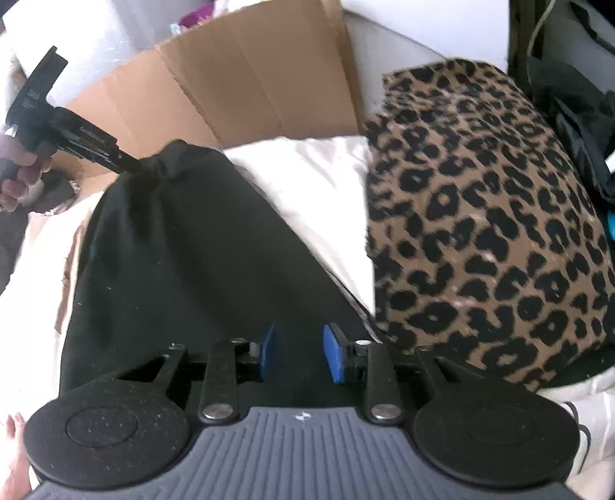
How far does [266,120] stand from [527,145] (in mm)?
328

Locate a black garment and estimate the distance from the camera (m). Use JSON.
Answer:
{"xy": [185, 246], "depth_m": 0.268}

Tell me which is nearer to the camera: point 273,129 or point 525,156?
point 525,156

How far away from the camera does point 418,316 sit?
0.164 metres

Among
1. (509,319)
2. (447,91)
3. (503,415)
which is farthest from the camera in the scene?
(447,91)

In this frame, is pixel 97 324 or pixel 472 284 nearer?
pixel 472 284

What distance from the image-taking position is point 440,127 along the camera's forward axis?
19.3cm

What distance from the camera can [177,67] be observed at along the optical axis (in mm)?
295

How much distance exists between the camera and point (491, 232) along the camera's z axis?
14.5 centimetres

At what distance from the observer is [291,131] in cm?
37.9

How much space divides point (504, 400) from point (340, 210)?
0.754 feet

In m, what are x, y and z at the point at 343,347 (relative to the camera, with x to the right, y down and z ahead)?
(0.014, 0.031, 0.100)

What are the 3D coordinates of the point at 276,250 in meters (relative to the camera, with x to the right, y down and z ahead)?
(-0.025, -0.009, 0.238)

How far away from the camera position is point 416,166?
0.181 meters

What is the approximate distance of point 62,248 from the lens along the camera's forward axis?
395 millimetres

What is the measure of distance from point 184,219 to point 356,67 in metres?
0.270

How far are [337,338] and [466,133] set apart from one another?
0.590ft

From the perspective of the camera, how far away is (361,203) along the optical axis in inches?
10.26
